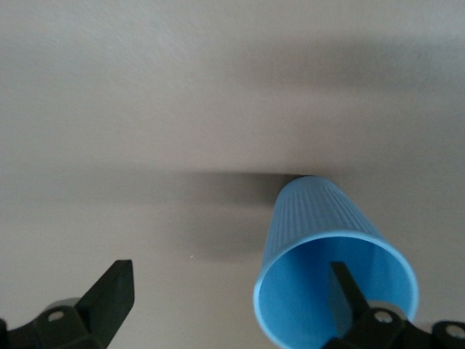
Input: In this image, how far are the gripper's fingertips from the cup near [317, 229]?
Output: 5.1 cm
